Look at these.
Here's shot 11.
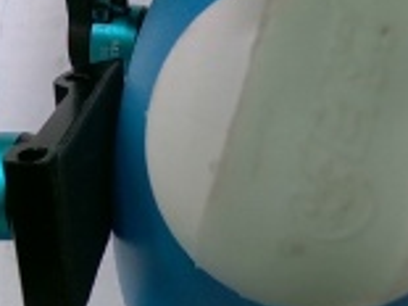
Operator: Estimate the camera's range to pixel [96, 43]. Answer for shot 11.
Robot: 11.4 cm or so.
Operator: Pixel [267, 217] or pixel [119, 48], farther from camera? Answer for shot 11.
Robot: Pixel [119, 48] lies farther out.
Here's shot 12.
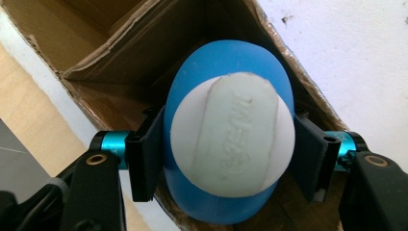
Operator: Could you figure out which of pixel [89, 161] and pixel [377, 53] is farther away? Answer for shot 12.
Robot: Pixel [377, 53], I'd say.
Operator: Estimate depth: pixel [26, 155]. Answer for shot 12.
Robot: Close to 101.0 cm.
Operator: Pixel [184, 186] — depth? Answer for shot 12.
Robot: Depth: 8.7 cm.
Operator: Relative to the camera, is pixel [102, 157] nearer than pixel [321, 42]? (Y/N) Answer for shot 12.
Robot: Y
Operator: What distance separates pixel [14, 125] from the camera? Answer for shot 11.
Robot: Pixel [14, 125] sits about 31.6 cm away.
